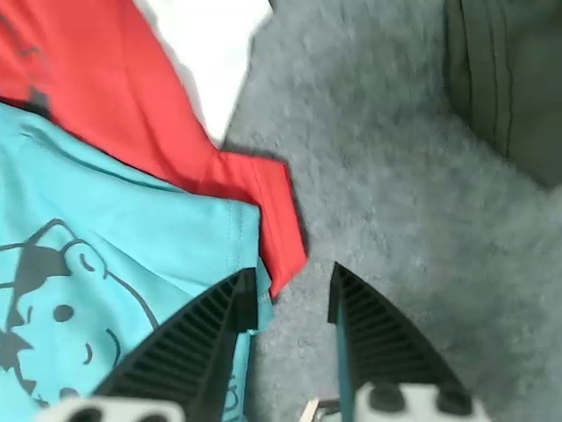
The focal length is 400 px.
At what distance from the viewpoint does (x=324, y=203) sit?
9.32 inches

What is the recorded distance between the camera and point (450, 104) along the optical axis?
0.22 m

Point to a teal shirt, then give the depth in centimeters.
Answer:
(97, 256), 21.6 centimeters

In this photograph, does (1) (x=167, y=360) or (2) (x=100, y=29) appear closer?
(1) (x=167, y=360)

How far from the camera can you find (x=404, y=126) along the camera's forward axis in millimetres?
226

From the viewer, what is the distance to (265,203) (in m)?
0.23

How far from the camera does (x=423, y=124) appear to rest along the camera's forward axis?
22.5 cm

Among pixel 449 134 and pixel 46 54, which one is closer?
pixel 46 54

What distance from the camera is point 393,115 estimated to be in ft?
0.74

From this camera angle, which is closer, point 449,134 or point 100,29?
point 100,29

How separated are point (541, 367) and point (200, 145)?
23.5 cm

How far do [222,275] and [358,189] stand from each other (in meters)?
0.09

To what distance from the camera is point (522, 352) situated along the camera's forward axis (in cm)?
23.2

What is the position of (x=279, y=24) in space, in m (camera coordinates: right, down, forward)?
(0.000, -0.106, 0.226)

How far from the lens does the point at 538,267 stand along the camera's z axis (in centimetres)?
22.8

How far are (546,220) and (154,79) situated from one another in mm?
225

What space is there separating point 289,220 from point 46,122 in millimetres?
137

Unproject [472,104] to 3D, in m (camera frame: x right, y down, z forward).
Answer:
(0.107, -0.059, 0.220)
